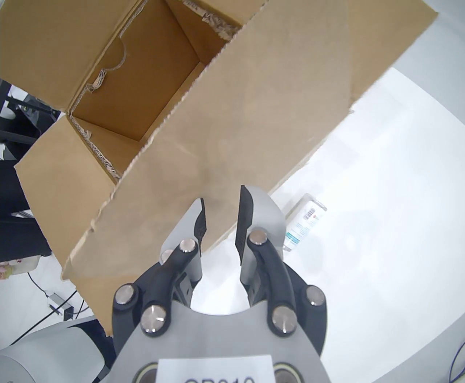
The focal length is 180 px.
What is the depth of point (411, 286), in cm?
27.0
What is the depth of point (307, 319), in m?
0.059
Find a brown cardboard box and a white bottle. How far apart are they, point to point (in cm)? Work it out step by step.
Brown cardboard box: at (117, 64), depth ~ 25.4 cm
White bottle: at (304, 215), depth ~ 28.3 cm
Offset in the image plane ~ 37.7 cm
Depth offset = 28.3 - 25.4 = 2.9 cm
Straight-line distance = sqrt(offset in the image plane**2 + depth offset**2) = sqrt(37.7**2 + 2.9**2) = 37.8 cm
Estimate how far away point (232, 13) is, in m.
0.181
